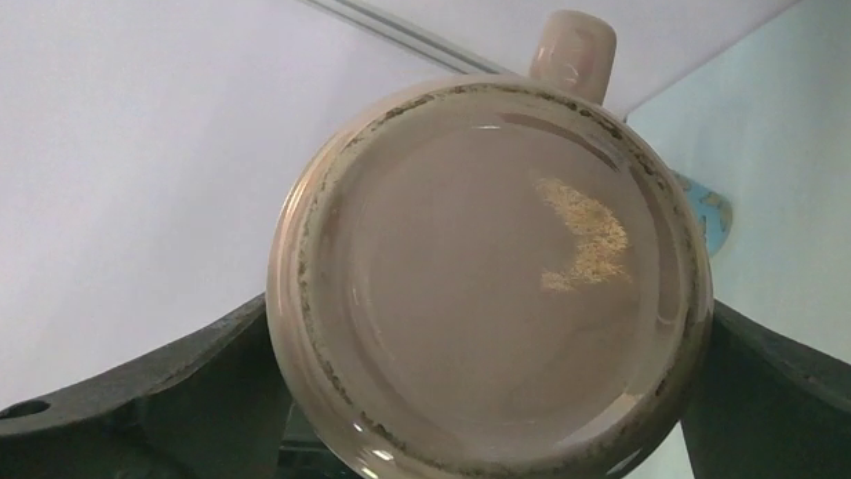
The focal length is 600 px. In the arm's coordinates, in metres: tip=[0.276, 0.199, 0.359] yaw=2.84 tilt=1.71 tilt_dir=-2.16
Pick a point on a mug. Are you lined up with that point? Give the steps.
Mug: at (490, 286)
Going straight down, the gripper lands: right of the image
Offset right in the image ≈ 0.029 m (as if seen from straight overhead; perspective puts the point's pixel left of the landing spot)
Offset up in the image ≈ -0.036 m
Image right, in the arm's axes = (cos(yaw), sin(yaw)) = (cos(2.84), sin(2.84)) = (-0.955, 0.297)
Image up, in the arm's axes = (-sin(yaw), cos(yaw)) = (-0.297, -0.955)
Move = offset right * image right + offset up * image up = 0.029 * (-0.955, 0.297) + (-0.036) * (-0.297, -0.955) = (-0.017, 0.043) m
Goal = tip + move = (0.276, 0.199) + (-0.017, 0.043) = (0.259, 0.242) m
Distance to move = sqrt((-0.017)^2 + 0.043^2) = 0.046 m
Lined up (within 0.02 m)? 0.046 >= 0.02, so no
